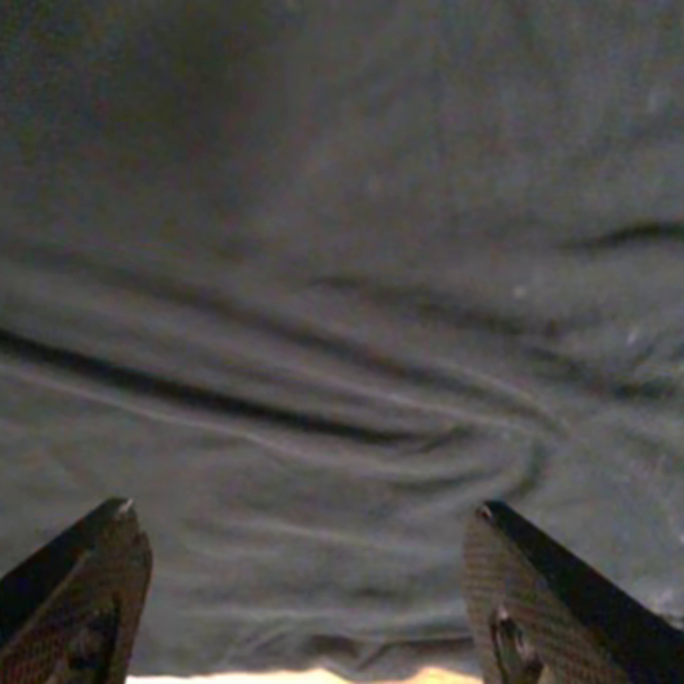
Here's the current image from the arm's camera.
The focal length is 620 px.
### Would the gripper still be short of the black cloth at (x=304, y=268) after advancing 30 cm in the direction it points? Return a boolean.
False

